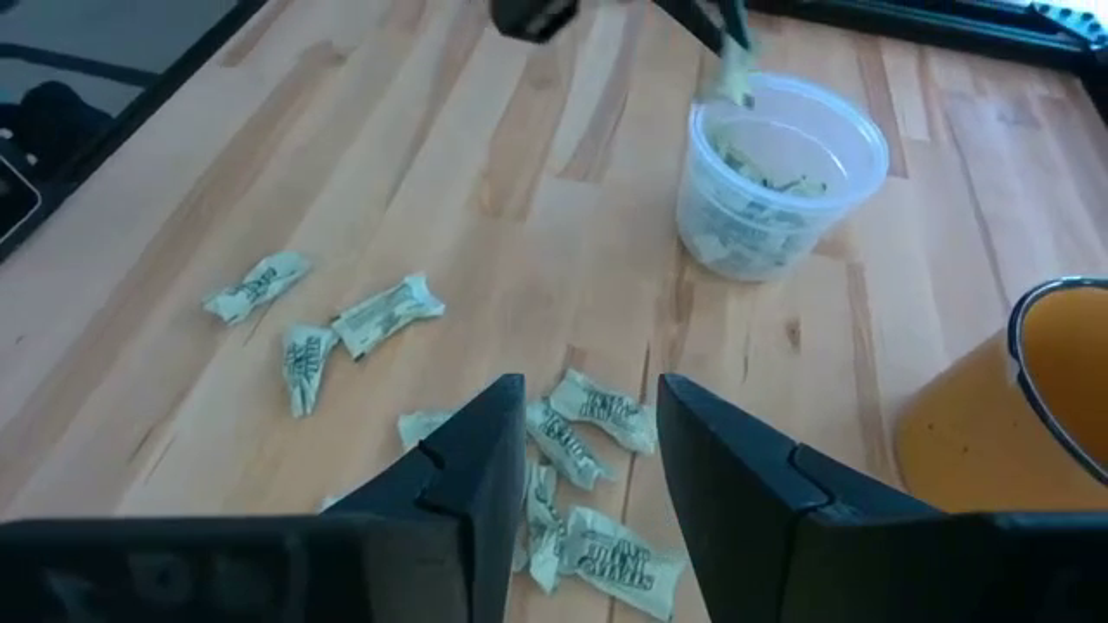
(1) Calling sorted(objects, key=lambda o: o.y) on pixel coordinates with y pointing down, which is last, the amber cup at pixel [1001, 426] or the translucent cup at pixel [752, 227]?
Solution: the amber cup
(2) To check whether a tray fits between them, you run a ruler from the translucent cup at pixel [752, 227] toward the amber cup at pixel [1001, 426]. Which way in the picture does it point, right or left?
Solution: right
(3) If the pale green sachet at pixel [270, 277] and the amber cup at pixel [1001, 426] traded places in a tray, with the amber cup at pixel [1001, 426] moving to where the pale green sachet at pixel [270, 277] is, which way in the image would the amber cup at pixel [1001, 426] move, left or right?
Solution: left
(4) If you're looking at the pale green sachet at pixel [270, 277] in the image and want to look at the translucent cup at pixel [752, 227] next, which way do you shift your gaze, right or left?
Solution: right
